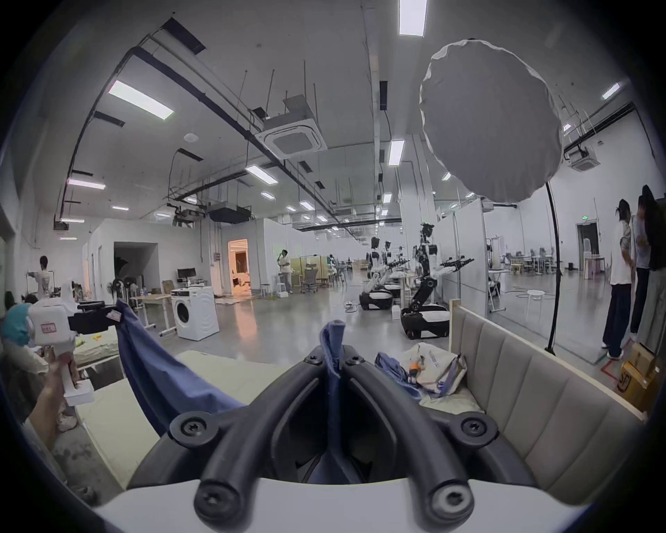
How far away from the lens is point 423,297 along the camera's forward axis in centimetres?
248.7

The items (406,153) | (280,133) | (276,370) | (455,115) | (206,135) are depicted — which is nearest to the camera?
(455,115)

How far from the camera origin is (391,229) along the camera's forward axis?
7177mm

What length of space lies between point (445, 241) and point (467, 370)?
3372 mm

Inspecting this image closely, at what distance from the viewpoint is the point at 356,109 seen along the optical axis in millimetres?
4235

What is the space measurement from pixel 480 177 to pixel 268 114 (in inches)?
221.63

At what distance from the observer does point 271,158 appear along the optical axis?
413.6 centimetres

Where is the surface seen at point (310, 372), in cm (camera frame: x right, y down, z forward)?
(-1.0, 4.8, 8.1)

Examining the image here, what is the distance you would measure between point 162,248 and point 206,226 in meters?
2.120

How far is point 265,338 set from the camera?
9.544 ft

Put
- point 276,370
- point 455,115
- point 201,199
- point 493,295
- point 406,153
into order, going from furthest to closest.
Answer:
point 201,199, point 406,153, point 493,295, point 276,370, point 455,115

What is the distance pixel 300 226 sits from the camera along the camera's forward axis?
26.762 feet

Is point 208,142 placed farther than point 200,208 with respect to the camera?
No

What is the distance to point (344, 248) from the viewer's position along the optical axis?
7.544 m

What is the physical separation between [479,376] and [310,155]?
25.206 feet

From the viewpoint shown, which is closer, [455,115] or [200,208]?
[455,115]

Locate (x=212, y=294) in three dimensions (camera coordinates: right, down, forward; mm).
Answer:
(-2123, 477, 3048)

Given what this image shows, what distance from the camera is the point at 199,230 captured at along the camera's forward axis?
23.474 ft

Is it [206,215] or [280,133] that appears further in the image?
[206,215]

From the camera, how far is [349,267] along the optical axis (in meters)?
7.253

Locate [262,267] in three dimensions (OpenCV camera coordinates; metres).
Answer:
(-2.683, 0.028, 7.172)

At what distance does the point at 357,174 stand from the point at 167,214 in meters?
7.798

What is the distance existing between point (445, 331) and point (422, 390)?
187.4cm
